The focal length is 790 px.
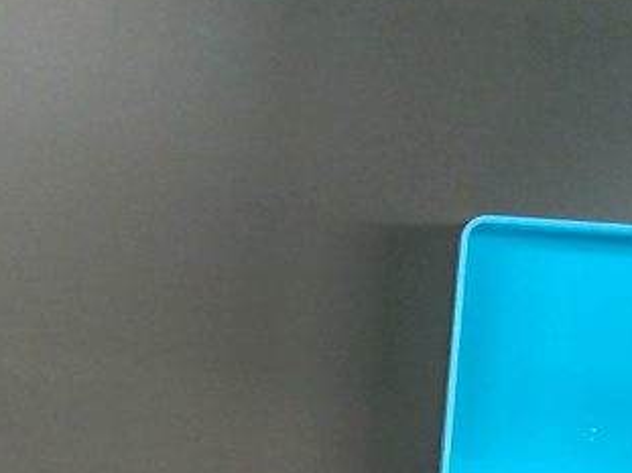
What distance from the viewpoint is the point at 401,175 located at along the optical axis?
562 mm

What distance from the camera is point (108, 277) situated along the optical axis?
58.0 cm

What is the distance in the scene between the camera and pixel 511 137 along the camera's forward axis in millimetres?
555

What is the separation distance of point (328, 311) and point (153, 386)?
0.142 meters

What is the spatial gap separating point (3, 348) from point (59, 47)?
222 mm

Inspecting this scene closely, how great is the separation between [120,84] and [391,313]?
252 mm

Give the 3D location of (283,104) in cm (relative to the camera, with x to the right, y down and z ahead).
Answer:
(-2.2, -9.2, 56.5)

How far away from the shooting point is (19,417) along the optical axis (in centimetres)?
59.1

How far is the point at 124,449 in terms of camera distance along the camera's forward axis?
0.587 meters

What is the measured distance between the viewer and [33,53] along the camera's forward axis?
0.576 metres

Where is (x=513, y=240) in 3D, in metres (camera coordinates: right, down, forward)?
(0.142, 0.003, 0.562)

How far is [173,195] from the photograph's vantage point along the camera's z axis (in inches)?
22.60

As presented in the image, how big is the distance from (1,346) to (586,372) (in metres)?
0.433

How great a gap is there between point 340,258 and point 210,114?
0.137m

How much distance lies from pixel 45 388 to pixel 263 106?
26.4 cm

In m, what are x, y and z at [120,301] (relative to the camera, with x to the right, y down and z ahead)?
(-0.142, 0.048, 0.581)

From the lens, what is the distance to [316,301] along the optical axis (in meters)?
0.571

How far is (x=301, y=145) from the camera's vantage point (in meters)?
0.566
